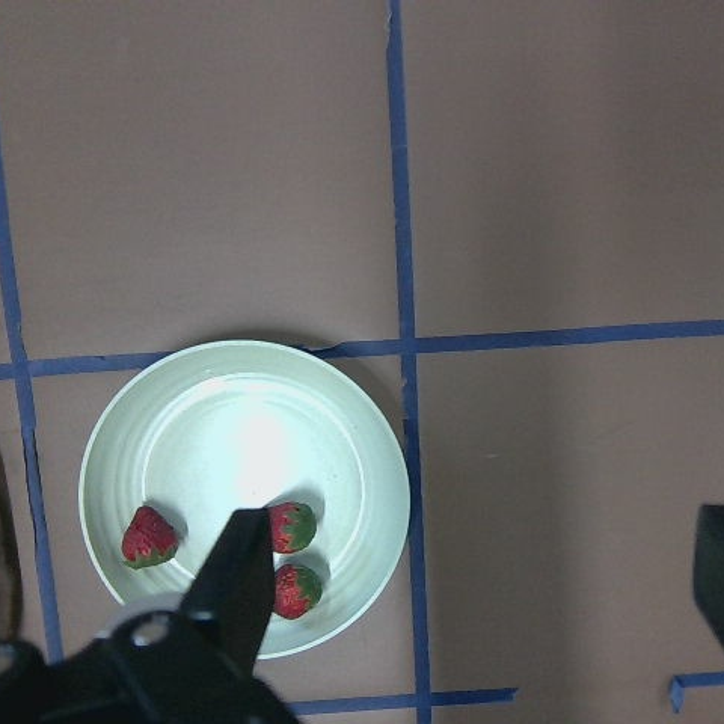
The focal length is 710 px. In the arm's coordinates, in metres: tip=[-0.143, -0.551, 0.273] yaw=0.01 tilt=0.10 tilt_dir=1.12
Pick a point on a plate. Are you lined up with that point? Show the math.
Plate: pixel (227, 426)
Where the gripper would land: (439, 370)
Error right in the image ≈ -0.132 m
Error up in the image ≈ -0.031 m
Image right, in the arm's axes = (cos(yaw), sin(yaw)) = (cos(0.01), sin(0.01)) = (1.000, 0.010)
Image up, in the arm's axes = (-sin(yaw), cos(yaw)) = (-0.010, 1.000)
Move = error right × image right + error up × image up = -0.132 × (1.000, 0.010) + (-0.031) × (-0.010, 1.000) = (-0.132, -0.032) m
Goal = tip + move = (-0.143, -0.551) + (-0.132, -0.032) = (-0.275, -0.583) m
Distance to move = √((-0.132)² + (-0.032)²) = 0.136 m
Lined up (within 0.02 m)? 0.136 ≥ 0.02, so no
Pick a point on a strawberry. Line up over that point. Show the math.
Strawberry: pixel (150, 543)
Where the gripper would land: (439, 370)
Error right in the image ≈ -0.175 m
Error up in the image ≈ -0.096 m
Image right, in the arm's axes = (cos(yaw), sin(yaw)) = (cos(0.01), sin(0.01)) = (1.000, 0.010)
Image up, in the arm's axes = (-sin(yaw), cos(yaw)) = (-0.010, 1.000)
Move = error right × image right + error up × image up = -0.175 × (1.000, 0.010) + (-0.096) × (-0.010, 1.000) = (-0.174, -0.098) m
Goal = tip + move = (-0.143, -0.551) + (-0.174, -0.098) = (-0.317, -0.649) m
Distance to move = √((-0.174)² + (-0.098)²) = 0.200 m
Lined up before moving (within 0.02 m)? 0.200 ≥ 0.02, so no
